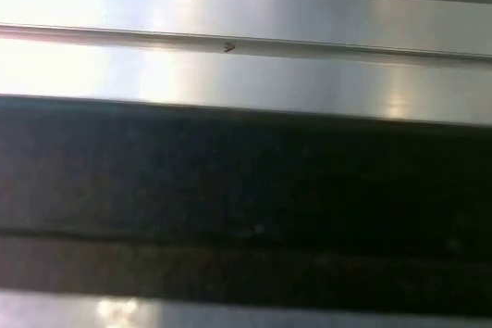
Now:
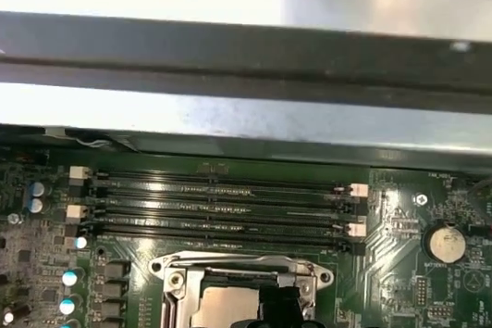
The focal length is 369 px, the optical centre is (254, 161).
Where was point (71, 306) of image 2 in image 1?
out of view
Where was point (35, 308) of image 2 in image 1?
out of view
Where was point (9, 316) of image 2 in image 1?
out of view
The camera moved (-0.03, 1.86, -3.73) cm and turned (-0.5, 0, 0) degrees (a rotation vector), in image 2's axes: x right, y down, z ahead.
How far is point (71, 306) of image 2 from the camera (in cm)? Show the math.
In image 1: out of view, so can't triangulate
Estimated depth ≈ 19.4 cm
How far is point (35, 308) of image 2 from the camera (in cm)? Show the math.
In image 1: out of view, so can't triangulate
Estimated depth ≈ 20.2 cm
